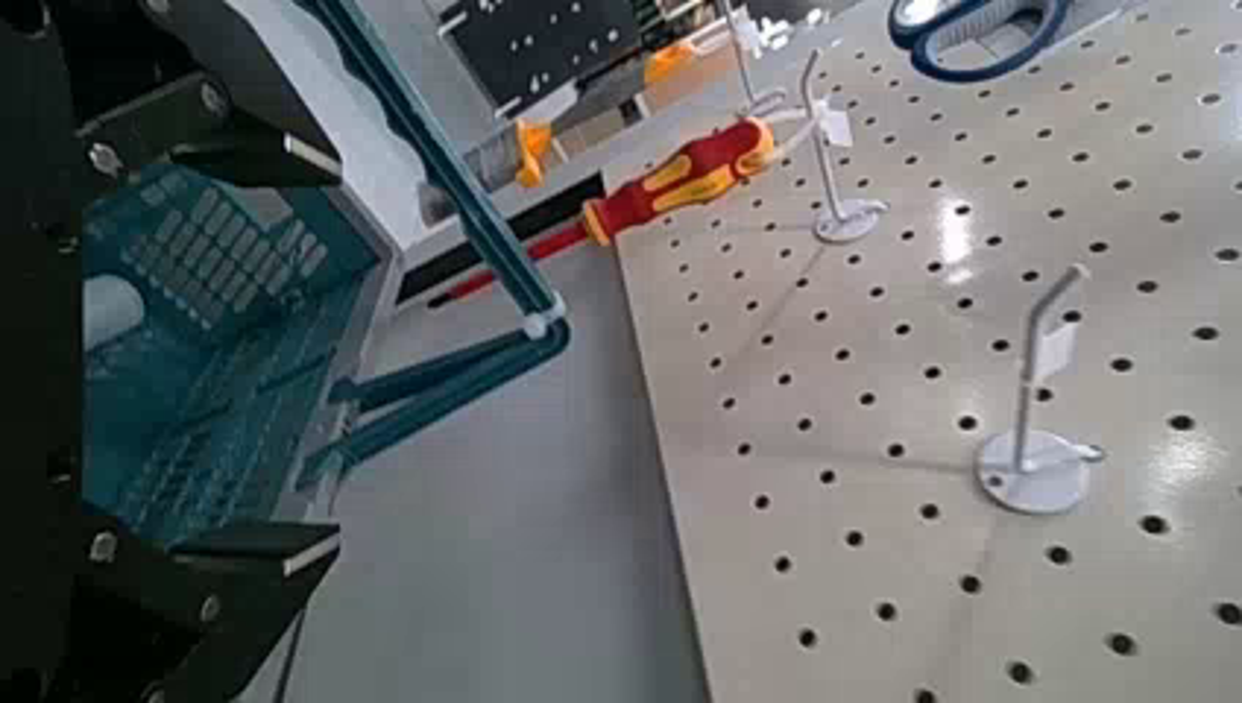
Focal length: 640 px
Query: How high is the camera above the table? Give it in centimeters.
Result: 26.3 cm
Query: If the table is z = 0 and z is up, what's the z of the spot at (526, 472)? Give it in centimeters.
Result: 0.0 cm
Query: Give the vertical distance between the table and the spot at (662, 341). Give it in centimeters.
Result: 2.8 cm
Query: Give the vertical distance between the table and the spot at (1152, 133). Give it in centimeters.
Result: 2.7 cm
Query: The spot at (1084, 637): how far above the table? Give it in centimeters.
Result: 2.6 cm
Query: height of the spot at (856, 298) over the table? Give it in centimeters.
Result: 2.7 cm
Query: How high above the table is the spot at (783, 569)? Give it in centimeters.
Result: 2.4 cm
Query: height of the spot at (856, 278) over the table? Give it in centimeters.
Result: 2.8 cm
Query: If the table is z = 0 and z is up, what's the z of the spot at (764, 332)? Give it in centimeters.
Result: 2.8 cm
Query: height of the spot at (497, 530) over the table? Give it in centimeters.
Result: 0.0 cm
